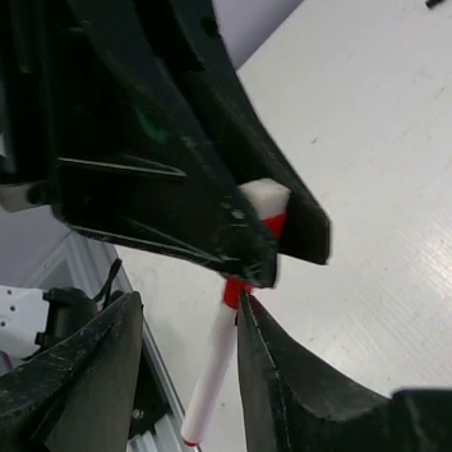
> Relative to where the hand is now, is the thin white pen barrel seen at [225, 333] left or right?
Going by the photo, right.
